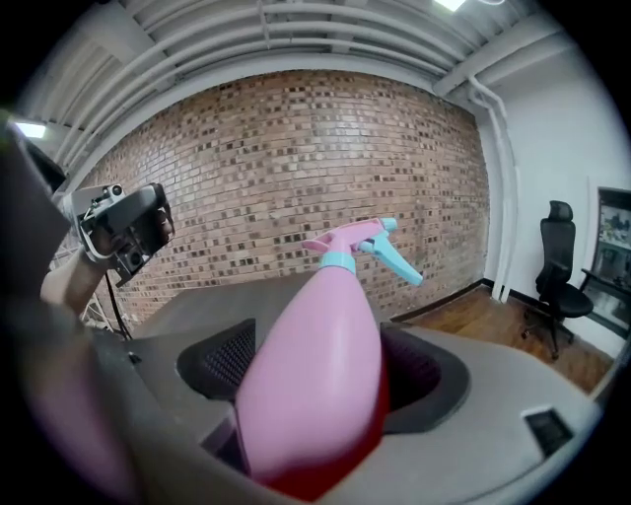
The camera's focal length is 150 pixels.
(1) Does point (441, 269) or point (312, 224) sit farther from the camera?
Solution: Point (441, 269) sits farther back.
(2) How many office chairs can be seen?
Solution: One
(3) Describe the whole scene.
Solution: A pink bottle with a turquoise trigger stands in the foreground at a grey surface, with dark mesh-like panels on either side of it. Behind it is a brown brick wall under a white ceiling with exposed pipes. A black office chair stands on a wood floor to the right, and a mechanical device with a camera-like part is on the left.
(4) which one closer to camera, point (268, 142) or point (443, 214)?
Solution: Point (268, 142) is the nearer one.
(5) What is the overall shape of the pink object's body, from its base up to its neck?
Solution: Tapered, narrowing toward the top
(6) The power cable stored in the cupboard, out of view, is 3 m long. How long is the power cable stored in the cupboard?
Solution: The power cable stored in the cupboard is 3 m long.
